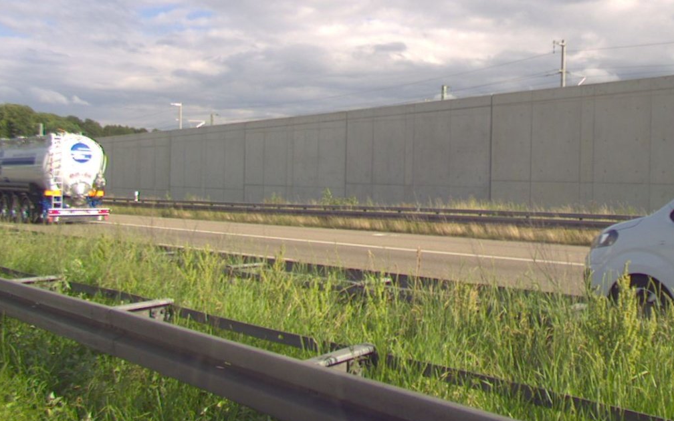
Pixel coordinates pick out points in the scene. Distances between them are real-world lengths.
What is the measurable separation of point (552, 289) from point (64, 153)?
2302 centimetres

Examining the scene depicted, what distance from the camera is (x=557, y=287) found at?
10.4m

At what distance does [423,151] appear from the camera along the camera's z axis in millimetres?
32817

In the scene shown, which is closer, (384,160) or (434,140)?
(434,140)

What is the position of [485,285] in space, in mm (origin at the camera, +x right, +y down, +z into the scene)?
(2446, 1205, 10852)

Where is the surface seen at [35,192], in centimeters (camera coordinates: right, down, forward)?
(-1265, -80, 3071)

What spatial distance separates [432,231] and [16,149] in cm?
2019

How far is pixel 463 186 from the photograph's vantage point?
30922 millimetres

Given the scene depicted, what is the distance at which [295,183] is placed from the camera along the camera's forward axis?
40.7 m

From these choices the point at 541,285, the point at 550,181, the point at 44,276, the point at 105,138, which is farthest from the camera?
the point at 105,138

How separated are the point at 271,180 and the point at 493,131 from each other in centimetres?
1732

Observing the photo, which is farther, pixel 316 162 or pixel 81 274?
pixel 316 162

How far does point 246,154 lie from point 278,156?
3.59 meters

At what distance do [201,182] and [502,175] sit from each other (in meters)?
25.8

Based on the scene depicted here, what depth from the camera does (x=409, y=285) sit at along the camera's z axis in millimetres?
11032

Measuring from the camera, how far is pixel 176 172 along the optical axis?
170ft

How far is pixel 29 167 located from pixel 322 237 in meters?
14.8

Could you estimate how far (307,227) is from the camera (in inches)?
1165

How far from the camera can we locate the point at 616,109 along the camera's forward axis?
24815 millimetres

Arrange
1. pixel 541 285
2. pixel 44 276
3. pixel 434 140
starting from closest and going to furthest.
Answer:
1. pixel 44 276
2. pixel 541 285
3. pixel 434 140

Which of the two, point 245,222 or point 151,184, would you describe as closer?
point 245,222

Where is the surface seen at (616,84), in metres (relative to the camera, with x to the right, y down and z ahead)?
(10.96, -4.80, 24.77)

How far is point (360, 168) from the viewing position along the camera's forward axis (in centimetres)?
3633
